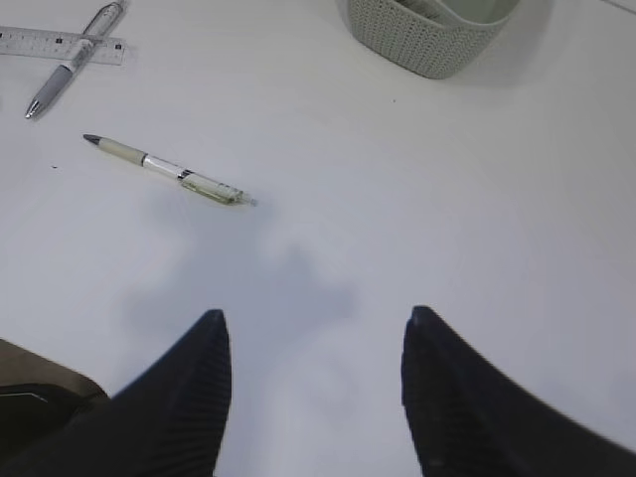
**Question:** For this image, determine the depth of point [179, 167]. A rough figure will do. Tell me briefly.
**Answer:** Point [179, 167] lies at roughly 0.40 meters from the camera.

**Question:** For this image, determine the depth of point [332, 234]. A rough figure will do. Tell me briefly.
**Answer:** Point [332, 234] lies at roughly 0.41 meters from the camera.

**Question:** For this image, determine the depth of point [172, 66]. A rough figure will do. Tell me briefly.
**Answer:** Point [172, 66] lies at roughly 0.45 meters from the camera.

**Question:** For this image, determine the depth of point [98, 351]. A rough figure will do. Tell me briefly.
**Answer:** Point [98, 351] lies at roughly 0.35 meters from the camera.

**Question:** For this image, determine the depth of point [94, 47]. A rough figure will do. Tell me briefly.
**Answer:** Point [94, 47] lies at roughly 0.44 meters from the camera.

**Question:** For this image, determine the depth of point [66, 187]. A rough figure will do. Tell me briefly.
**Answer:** Point [66, 187] lies at roughly 0.39 meters from the camera.

